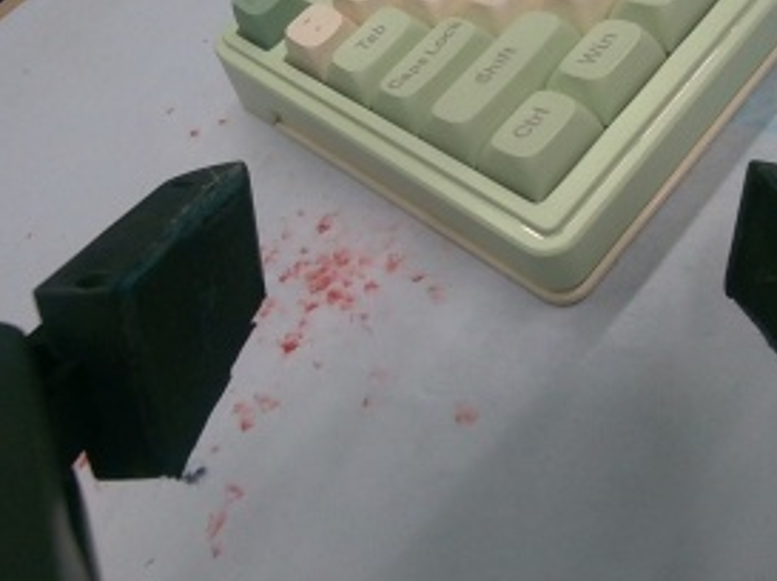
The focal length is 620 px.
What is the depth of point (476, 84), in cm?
14.0
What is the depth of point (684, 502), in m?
0.109
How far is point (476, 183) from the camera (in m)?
0.134
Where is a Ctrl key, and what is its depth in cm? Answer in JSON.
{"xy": [545, 135], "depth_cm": 12.7}
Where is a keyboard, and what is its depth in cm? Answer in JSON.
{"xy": [508, 49], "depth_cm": 14.3}
